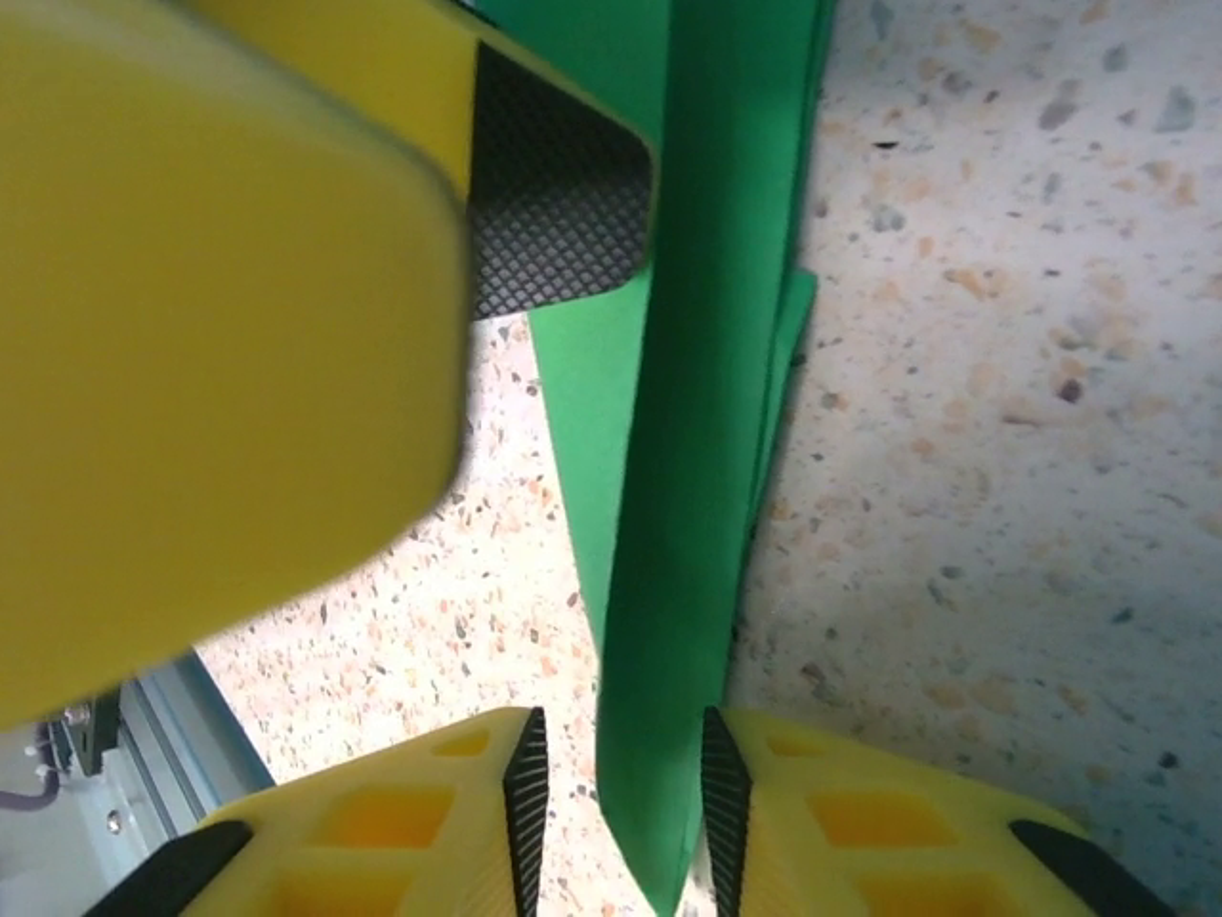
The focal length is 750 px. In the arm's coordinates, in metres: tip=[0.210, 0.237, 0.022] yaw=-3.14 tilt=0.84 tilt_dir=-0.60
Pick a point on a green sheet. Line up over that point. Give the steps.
Green sheet: pixel (663, 371)
Going straight down, the gripper lands at: (684, 718)
Offset right in the picture ≈ -0.002 m
Offset up in the picture ≈ 0.047 m
Picture right, in the arm's axes = (cos(yaw), sin(yaw)) = (cos(-3.14), sin(-3.14)) = (-1.000, -0.002)
Picture up, in the arm's axes = (-sin(yaw), cos(yaw)) = (0.002, -1.000)
Move = offset right * picture right + offset up * picture up = -0.002 * (-1.000, -0.002) + 0.047 * (0.002, -1.000) = (0.002, -0.047) m
New position = tip + move = (0.210, 0.237) + (0.002, -0.047) = (0.212, 0.190) m
Length of the move = sqrt(0.002^2 + (-0.047)^2) = 0.047 m
Lined up to begin with (within 0.02 m)? 0.047 >= 0.02, so no
